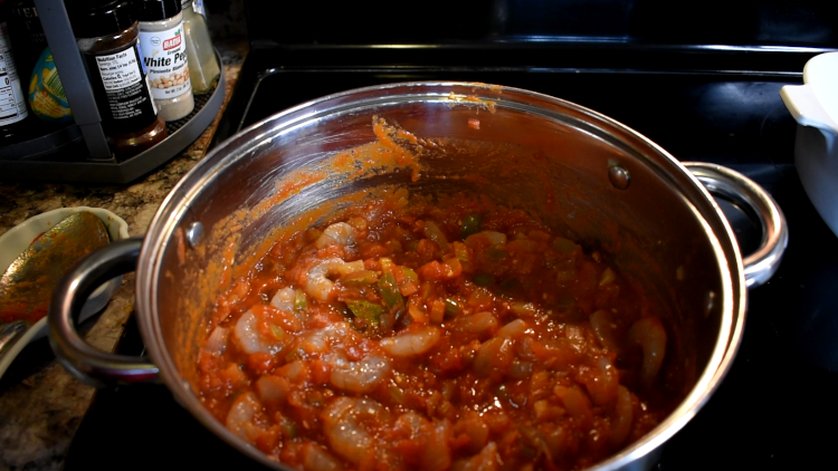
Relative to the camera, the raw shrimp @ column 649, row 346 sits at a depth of 19 in.
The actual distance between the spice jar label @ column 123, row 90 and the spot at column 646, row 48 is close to 15 in.
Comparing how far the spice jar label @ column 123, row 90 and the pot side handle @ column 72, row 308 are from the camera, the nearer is the pot side handle.
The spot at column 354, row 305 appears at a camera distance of 20 in.
